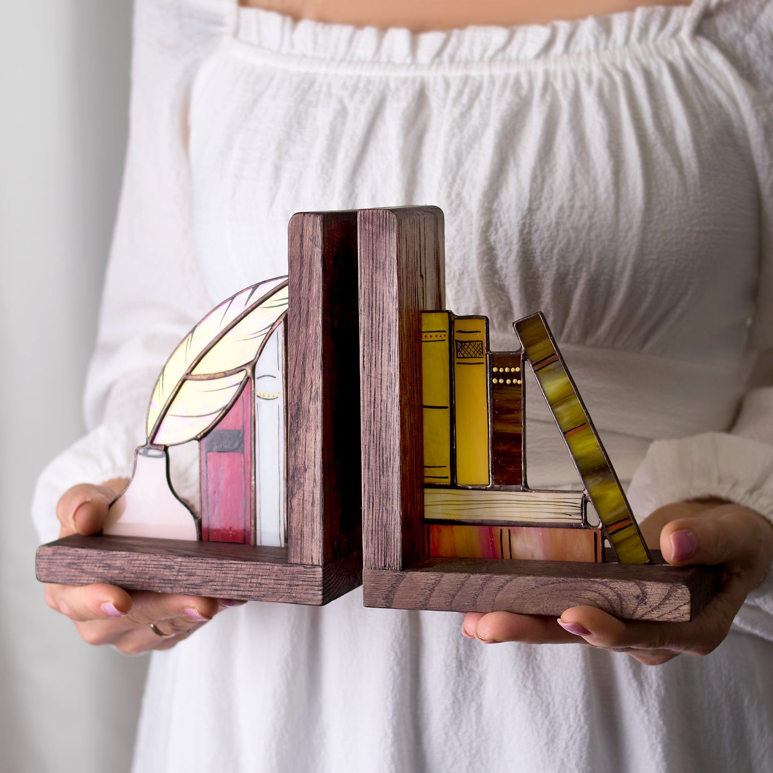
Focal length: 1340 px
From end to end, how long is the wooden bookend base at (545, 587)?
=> My estimate is 17.0cm.
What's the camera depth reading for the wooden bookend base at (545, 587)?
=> Roughly 63.5cm.
